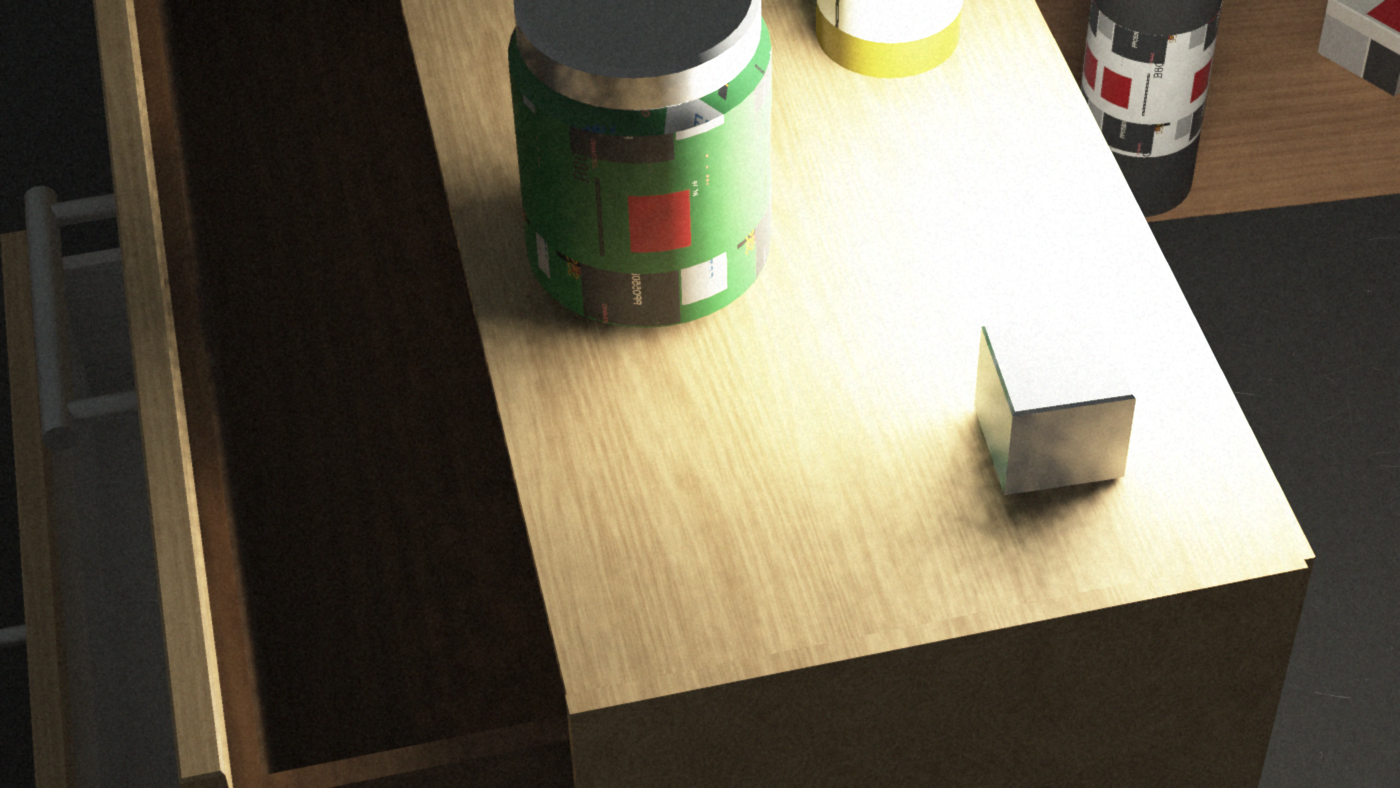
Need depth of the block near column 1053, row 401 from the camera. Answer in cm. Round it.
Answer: 69
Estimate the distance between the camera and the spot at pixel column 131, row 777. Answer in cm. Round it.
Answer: 104
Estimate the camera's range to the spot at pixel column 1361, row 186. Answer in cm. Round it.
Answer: 127
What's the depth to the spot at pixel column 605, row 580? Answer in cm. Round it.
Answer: 69
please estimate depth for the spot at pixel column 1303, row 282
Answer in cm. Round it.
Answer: 123
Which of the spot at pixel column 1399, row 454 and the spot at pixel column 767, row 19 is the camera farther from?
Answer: spot at pixel column 1399, row 454
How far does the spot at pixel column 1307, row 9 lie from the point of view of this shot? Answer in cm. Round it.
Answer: 137
